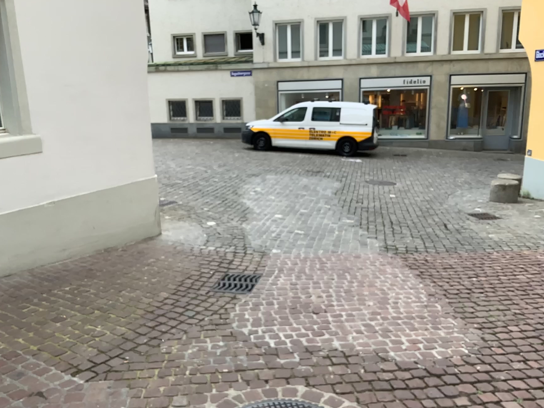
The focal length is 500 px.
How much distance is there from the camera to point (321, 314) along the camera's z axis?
4.00 meters

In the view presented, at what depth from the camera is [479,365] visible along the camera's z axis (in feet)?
10.4

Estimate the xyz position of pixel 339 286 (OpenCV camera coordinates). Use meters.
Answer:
(0.63, 0.78, 4.68)

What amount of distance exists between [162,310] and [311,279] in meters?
1.53

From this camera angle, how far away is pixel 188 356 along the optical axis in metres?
3.25

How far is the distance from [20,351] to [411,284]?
3371 mm

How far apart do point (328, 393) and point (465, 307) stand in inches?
75.4

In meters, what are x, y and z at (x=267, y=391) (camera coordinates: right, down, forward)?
(-0.03, 1.07, 2.84)

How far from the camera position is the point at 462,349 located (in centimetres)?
340

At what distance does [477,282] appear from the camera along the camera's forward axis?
490 cm

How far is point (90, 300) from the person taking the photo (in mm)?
4167

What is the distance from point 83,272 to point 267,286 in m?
1.83

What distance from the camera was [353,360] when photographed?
3.22m

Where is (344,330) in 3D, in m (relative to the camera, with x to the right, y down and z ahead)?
(0.53, 0.94, 3.70)

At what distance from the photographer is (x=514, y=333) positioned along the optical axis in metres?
3.69

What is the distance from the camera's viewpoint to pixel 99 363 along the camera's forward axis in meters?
3.13

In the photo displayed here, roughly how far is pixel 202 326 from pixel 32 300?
4.99 ft

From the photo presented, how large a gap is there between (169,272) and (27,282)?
1.30 meters
